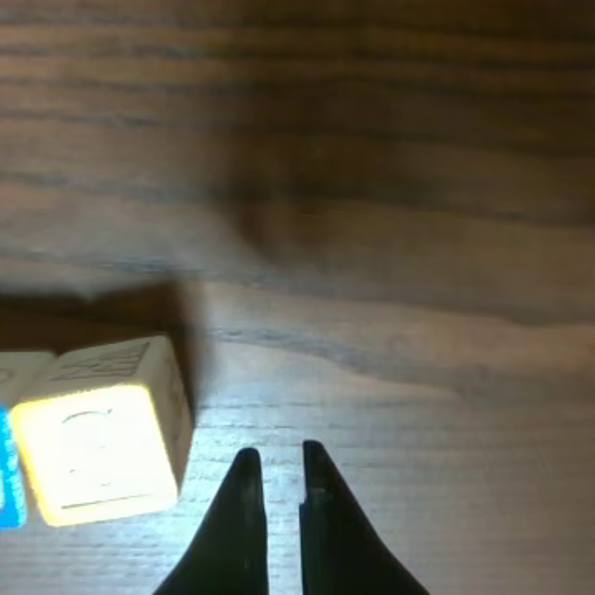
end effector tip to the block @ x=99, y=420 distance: 1.5 inches
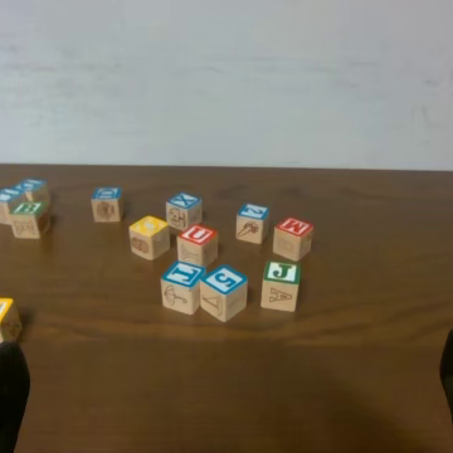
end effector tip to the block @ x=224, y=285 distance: 9.6 inches
